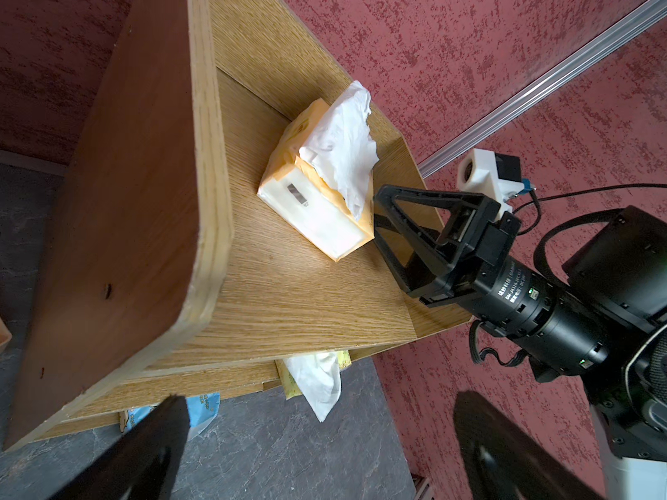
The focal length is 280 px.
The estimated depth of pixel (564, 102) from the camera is 67.5 centimetres.
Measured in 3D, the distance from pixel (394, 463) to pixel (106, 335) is 80.1 centimetres.
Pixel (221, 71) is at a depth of 25.9 centimetres.
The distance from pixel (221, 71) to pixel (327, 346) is 25.2 centimetres.
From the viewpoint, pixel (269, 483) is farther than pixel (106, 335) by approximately 34.2 centimetres.
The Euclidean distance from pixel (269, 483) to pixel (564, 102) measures 96.3 centimetres.
